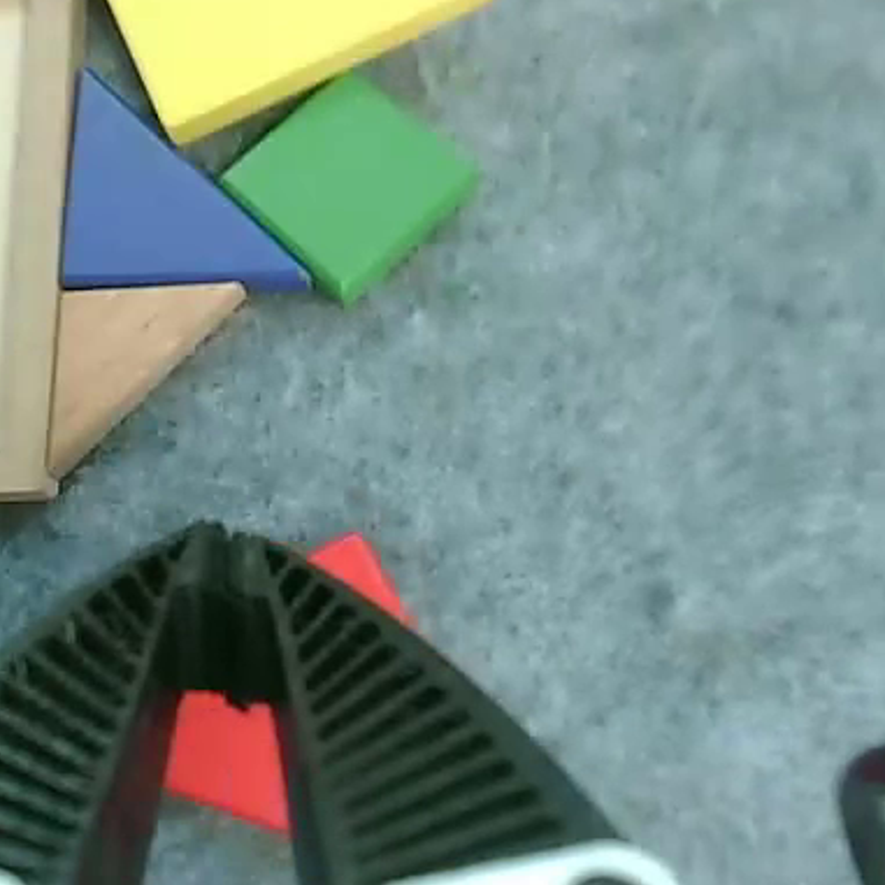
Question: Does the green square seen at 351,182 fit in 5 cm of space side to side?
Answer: yes

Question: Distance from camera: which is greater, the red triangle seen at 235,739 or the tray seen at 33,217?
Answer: The more distant is the tray.

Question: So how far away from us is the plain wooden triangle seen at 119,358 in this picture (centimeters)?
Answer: The plain wooden triangle seen at 119,358 sits about 18.9 cm away.

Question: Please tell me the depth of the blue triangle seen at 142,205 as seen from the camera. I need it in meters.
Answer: The blue triangle seen at 142,205 sits about 0.198 m away.

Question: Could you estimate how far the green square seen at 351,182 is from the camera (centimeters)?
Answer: I'd say 19.3 cm.

